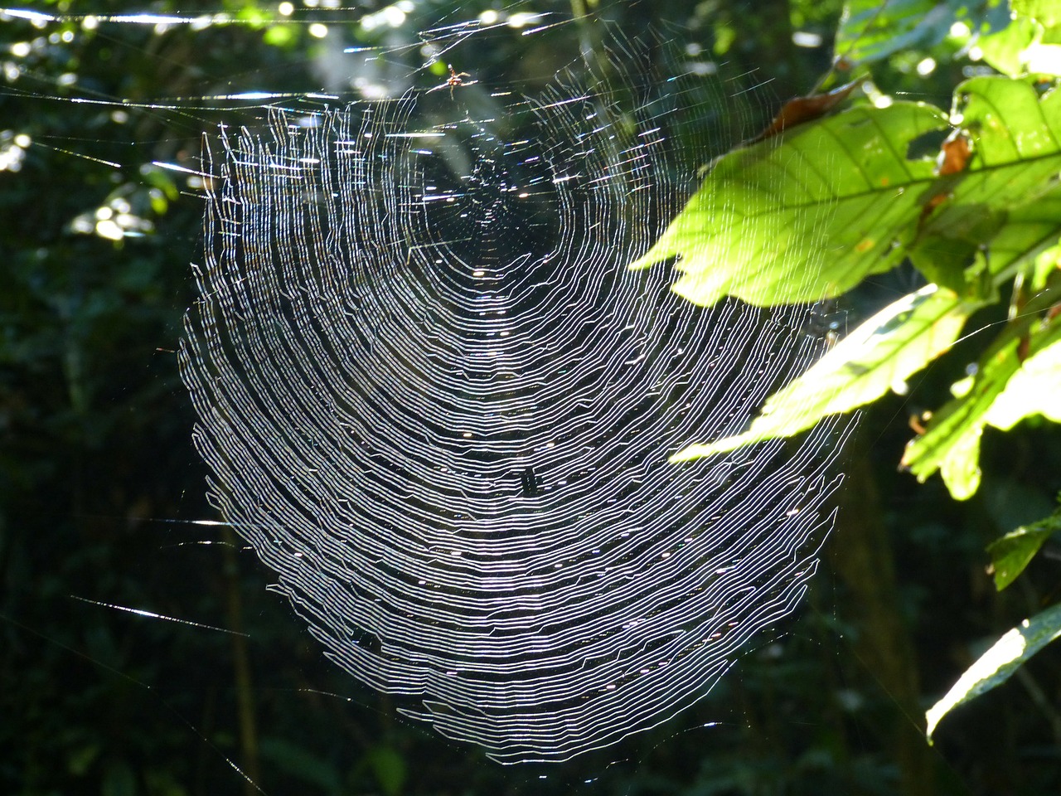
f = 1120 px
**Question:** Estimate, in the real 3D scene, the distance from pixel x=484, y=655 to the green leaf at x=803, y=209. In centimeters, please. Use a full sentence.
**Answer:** Going straight from pixel x=484, y=655 to the green leaf at x=803, y=209 covers 46.8 cm.

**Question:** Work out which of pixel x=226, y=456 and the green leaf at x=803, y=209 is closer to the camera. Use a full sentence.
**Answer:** Pixel x=226, y=456 and the green leaf at x=803, y=209 differ in depth, and the closer of them is the green leaf at x=803, y=209.

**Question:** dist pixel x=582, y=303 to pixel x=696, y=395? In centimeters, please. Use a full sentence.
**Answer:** The vector from pixel x=582, y=303 to pixel x=696, y=395 has a length of 17.1 cm.

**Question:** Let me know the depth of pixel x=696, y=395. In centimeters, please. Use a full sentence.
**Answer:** In camera coordinates, pixel x=696, y=395 has a depth of 90.9 cm.

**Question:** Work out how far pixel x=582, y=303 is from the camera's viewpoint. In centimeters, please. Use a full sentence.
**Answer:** The z-distance from the camera to pixel x=582, y=303 is 102.9 cm.

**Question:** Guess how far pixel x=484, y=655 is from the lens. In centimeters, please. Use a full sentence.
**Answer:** Pixel x=484, y=655 lies at roughly 94.8 cm from the camera.

